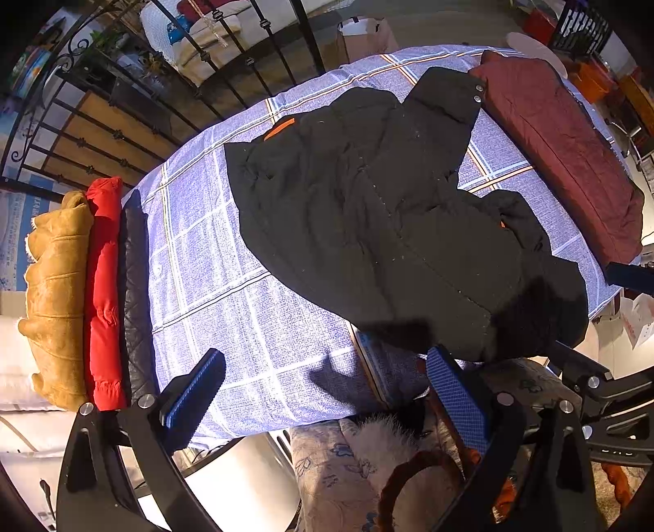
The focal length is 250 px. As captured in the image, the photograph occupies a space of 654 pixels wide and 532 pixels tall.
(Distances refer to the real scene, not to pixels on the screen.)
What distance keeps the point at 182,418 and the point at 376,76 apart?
0.911 m

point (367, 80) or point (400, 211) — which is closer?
point (400, 211)

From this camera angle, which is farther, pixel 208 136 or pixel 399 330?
pixel 208 136

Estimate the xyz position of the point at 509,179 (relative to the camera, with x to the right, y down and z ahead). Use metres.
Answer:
(0.402, -0.206, 0.413)

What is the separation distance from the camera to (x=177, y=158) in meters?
0.699

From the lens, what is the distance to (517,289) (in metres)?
0.275

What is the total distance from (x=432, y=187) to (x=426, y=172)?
0.086 ft

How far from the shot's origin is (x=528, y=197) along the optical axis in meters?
0.397

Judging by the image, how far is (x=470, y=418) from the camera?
6.2 cm

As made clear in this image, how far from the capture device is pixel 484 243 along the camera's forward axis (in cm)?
29.5

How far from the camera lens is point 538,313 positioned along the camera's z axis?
264mm

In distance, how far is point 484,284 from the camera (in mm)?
285

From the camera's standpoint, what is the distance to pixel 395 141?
32.9 cm

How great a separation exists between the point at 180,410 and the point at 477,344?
1.109 feet

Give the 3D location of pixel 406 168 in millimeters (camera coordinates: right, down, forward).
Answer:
(120, -156, 340)

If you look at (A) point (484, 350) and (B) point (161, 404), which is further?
(A) point (484, 350)

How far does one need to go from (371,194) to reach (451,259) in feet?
0.479

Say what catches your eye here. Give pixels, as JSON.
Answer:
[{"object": "large black padded jacket", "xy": [379, 221]}, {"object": "blue checked tablecloth", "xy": [229, 295]}, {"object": "folded maroon garment", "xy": [563, 155]}, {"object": "black metal railing", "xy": [197, 91]}]
